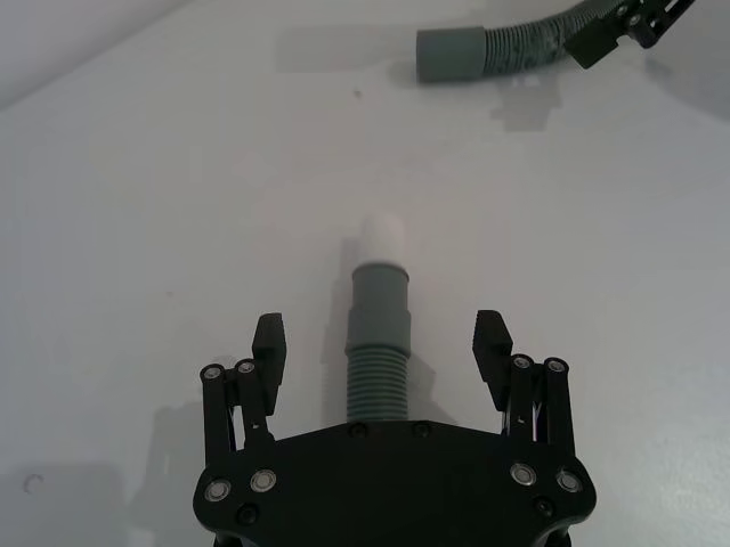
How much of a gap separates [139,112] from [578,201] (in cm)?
25.5

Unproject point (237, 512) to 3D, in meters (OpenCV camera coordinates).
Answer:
(-0.028, 0.052, 0.097)

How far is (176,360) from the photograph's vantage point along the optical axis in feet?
0.65

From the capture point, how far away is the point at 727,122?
292mm

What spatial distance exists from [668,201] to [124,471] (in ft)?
0.99

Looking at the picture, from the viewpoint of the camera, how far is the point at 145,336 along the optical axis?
20.2 cm

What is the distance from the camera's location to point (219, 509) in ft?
0.32

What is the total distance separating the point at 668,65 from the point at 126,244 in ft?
1.23

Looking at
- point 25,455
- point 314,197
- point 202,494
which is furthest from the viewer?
point 314,197

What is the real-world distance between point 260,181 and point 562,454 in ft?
0.64

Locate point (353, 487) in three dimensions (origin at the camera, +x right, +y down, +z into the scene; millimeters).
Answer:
(-2, 48, 101)

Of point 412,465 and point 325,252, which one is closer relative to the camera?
point 412,465

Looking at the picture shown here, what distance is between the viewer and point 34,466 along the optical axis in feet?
0.57

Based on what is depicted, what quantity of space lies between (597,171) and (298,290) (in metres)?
0.18

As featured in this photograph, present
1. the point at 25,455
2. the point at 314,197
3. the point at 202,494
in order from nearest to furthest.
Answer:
the point at 202,494 → the point at 25,455 → the point at 314,197

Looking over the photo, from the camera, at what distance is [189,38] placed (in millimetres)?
297

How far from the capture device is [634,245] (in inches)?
9.05

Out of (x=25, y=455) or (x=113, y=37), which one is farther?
(x=113, y=37)

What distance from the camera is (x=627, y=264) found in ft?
0.73

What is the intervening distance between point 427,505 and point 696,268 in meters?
0.21

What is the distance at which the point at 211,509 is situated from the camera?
97 millimetres

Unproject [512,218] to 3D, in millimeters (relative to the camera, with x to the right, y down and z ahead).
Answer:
(76, -29, 230)

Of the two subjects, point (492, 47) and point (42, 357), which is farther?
point (492, 47)
